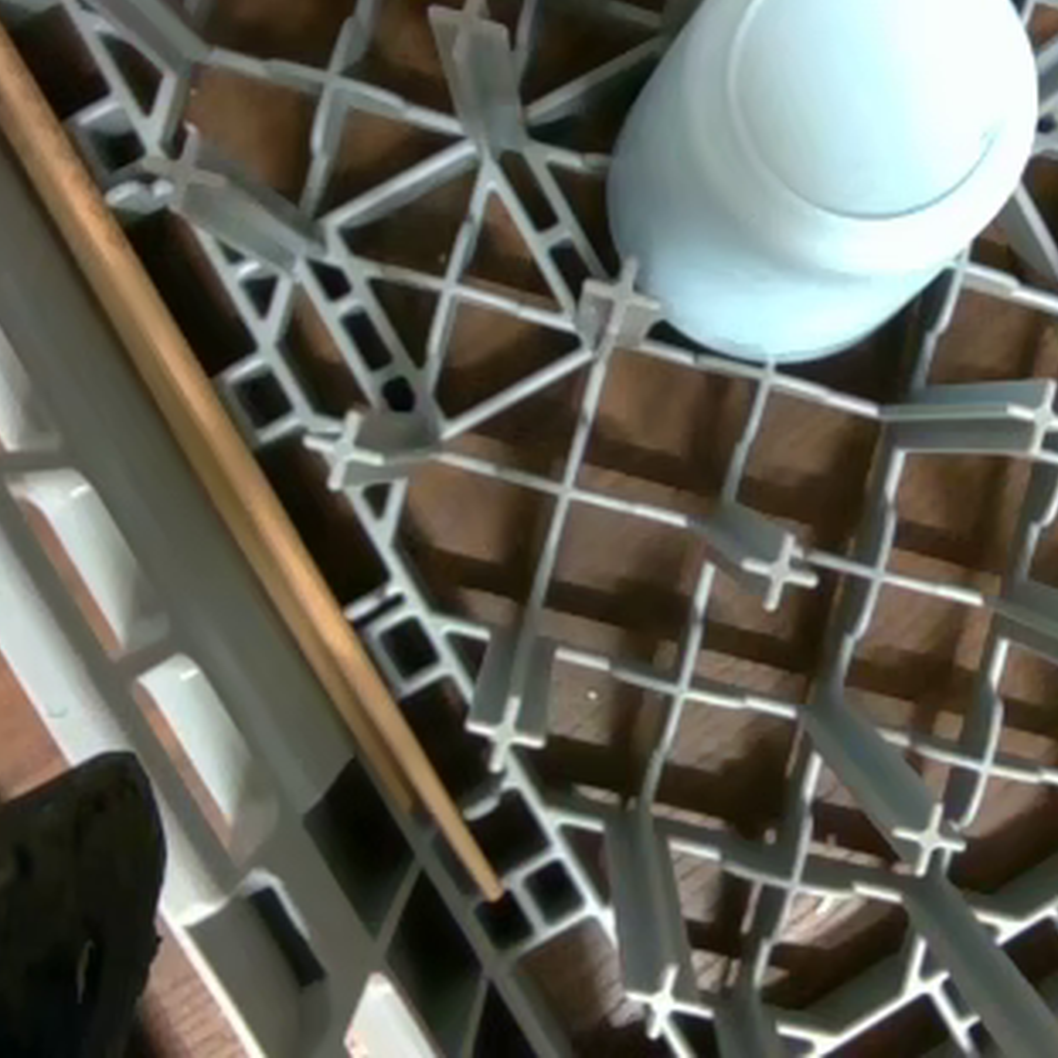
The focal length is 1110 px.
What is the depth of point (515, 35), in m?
0.26
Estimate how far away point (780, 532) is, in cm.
20.3
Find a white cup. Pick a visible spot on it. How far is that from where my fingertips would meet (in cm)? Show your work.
Where the fingertips would meet: at (667, 846), depth ~ 9.5 cm
White cup: at (828, 134), depth ~ 17.0 cm
Ahead = object depth - fingertip depth = 17.0 - 9.5 = 7.5 cm
Right of the fingertips ~ 2.5 cm
Down from the fingertips ~ -8.2 cm
Straight-line distance = sqrt(ahead**2 + right**2 + down**2) = sqrt(7.5**2 + 2.5**2 + (-8.2)**2) = 11.4 cm
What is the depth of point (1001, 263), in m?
0.28
